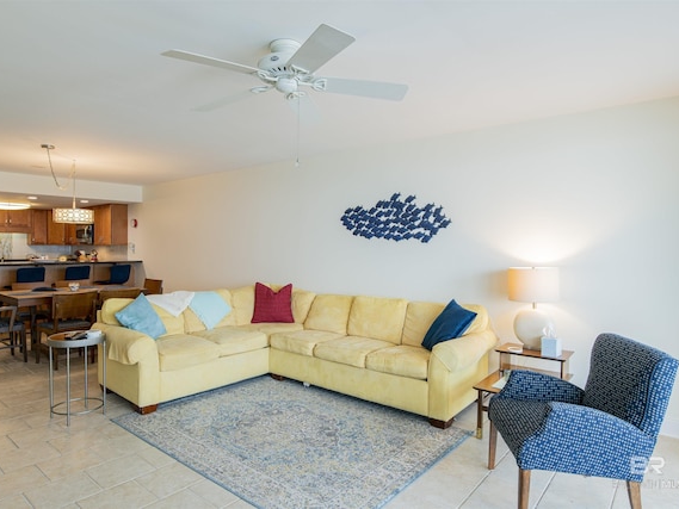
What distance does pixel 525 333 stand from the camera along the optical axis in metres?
3.50

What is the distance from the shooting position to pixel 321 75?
279 centimetres

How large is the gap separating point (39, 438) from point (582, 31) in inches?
167

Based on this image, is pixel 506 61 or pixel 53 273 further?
pixel 53 273

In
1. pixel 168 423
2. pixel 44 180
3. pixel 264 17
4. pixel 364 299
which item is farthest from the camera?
pixel 44 180

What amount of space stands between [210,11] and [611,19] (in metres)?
1.93

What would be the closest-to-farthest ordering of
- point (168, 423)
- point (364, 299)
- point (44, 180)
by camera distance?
1. point (168, 423)
2. point (364, 299)
3. point (44, 180)

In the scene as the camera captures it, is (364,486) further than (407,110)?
No

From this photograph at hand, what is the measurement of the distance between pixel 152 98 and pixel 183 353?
2102 mm

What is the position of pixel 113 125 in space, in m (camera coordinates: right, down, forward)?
(-2.06, -1.17, 3.86)

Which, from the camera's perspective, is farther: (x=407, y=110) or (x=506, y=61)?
(x=407, y=110)

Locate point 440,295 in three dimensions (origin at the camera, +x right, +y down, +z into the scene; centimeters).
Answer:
(100, 40, 429)

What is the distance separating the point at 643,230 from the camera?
331 cm

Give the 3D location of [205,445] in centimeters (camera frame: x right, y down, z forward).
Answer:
(-92, 131, 293)

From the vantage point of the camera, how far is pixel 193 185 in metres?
6.75

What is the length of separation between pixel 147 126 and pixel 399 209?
8.43 ft

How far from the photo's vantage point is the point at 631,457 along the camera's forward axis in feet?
6.74

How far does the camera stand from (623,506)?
2.35m

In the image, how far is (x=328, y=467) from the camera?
2.67 m

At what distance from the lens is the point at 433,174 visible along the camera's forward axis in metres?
4.32

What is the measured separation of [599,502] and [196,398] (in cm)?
307

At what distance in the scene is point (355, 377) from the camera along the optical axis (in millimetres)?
3772

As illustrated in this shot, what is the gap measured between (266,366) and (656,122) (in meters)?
3.97
